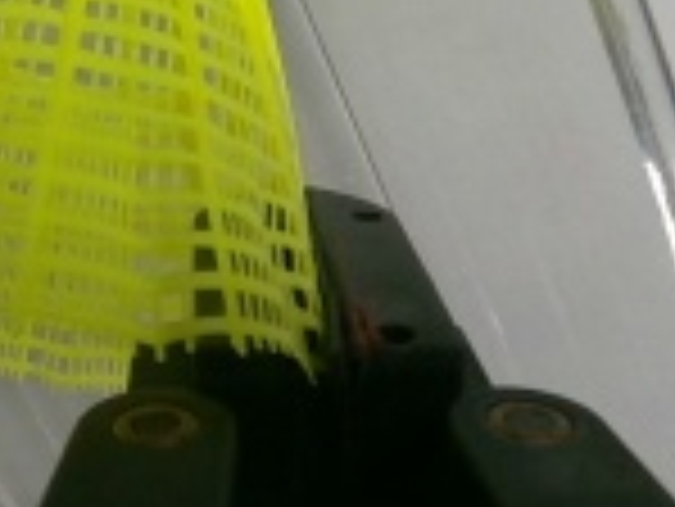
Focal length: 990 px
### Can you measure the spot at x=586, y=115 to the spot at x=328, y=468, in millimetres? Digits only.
92

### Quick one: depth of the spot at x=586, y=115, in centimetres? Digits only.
16.1

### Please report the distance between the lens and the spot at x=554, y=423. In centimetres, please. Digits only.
8.4

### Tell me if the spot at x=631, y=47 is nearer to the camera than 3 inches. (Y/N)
N

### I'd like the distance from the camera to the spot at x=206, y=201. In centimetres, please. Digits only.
9.1

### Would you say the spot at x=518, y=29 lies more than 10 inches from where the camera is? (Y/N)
N

